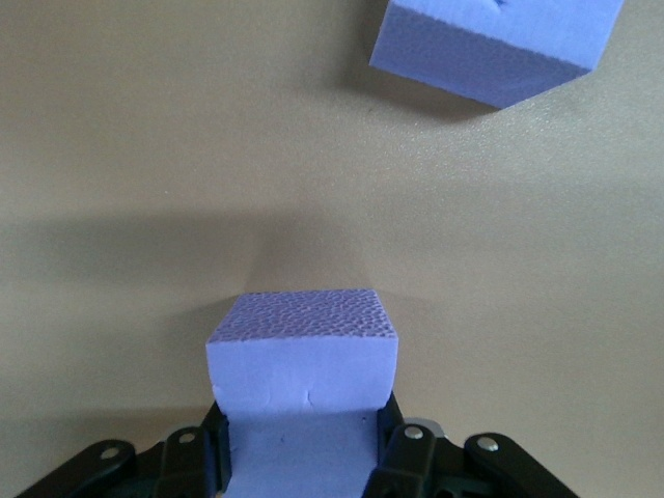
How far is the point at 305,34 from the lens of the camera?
160mm

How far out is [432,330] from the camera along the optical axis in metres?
0.18

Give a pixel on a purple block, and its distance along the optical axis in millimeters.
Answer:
(304,358), 128 millimeters

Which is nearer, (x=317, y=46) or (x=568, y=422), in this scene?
(x=317, y=46)

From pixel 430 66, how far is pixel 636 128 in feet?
0.32

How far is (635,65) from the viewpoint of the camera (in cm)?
16.5

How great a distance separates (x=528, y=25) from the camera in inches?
4.24

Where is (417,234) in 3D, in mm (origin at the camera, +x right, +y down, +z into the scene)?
(36, -7, 176)

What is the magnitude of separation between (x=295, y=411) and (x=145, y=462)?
4.5 centimetres

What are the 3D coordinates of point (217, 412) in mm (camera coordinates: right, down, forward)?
(-38, 53, 130)

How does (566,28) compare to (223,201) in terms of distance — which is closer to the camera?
(566,28)

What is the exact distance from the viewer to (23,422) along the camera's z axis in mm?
192

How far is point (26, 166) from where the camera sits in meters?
0.17

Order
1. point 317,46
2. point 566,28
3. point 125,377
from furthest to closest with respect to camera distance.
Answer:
point 125,377 → point 317,46 → point 566,28

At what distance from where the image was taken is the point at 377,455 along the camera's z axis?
0.447ft

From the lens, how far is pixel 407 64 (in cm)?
14.8

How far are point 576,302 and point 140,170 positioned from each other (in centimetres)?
20.3

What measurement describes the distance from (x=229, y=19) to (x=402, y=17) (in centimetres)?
8.1
